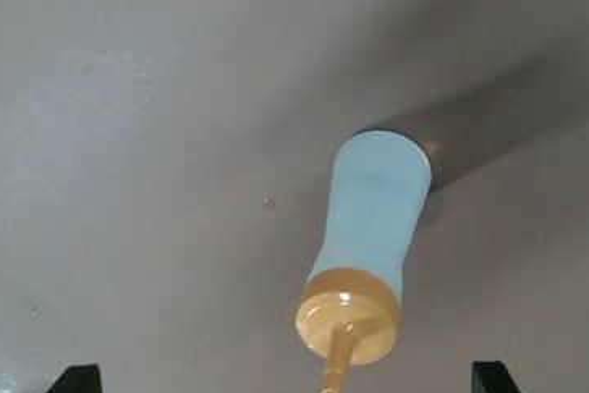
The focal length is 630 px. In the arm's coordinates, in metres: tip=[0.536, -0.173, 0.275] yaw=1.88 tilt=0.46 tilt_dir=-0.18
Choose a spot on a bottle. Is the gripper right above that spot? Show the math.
Bottle: pixel (374, 222)
Spot straight below the gripper: (407, 22)
Gap right in the image: about -0.005 m
Gap up in the image: about -0.092 m
Image right, in the arm's axes = (cos(yaw), sin(yaw)) = (cos(1.88), sin(1.88)) = (-0.304, 0.953)
Image up, in the arm's axes = (-sin(yaw), cos(yaw)) = (-0.953, -0.304)
Move = gap right * image right + gap up * image up = -0.005 * (-0.304, 0.953) + (-0.092) * (-0.953, -0.304) = (0.089, 0.023) m
New position = tip + move = (0.536, -0.173) + (0.089, 0.023) = (0.625, -0.150) m
Distance to move = sqrt(0.089^2 + 0.023^2) = 0.092 m
Lined up (within 0.02 m)? 0.092 >= 0.02, so no
